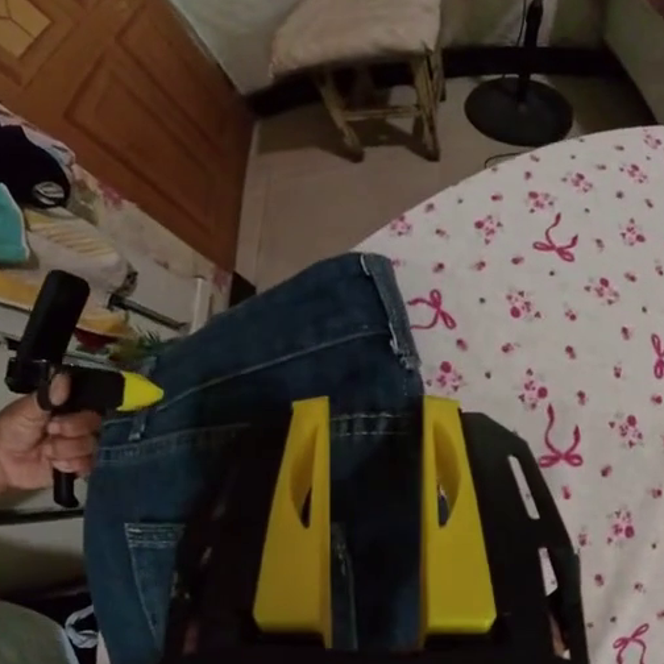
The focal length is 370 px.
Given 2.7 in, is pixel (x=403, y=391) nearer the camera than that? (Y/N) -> N
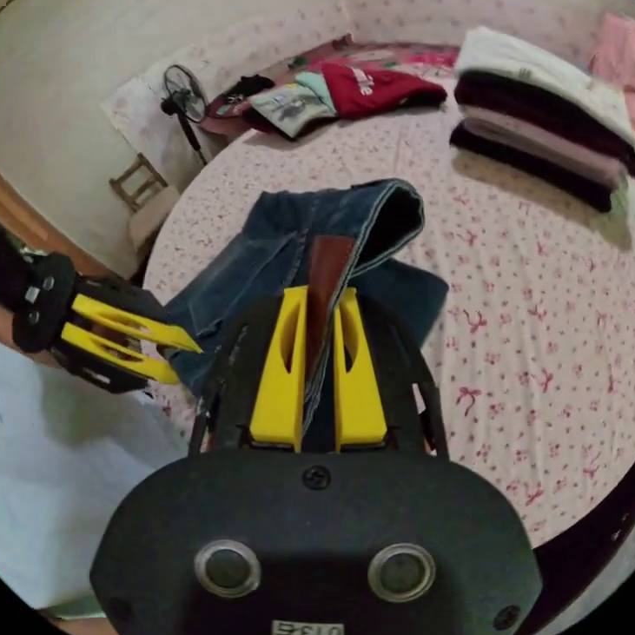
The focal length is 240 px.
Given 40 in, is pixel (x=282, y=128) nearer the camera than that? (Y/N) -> Y
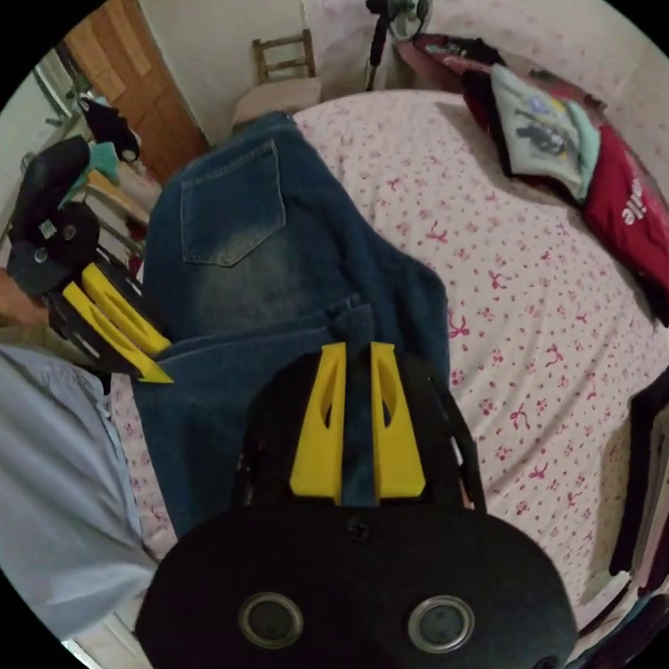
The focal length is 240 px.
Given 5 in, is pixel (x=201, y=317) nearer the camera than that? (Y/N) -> N
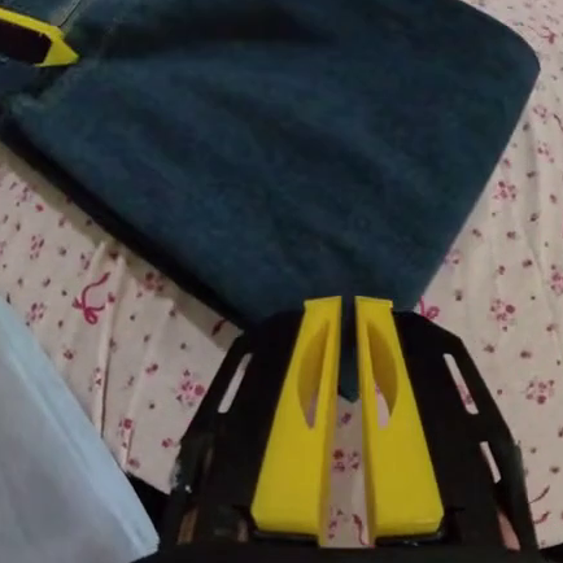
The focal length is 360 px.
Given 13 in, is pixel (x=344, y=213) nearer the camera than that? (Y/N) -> Y
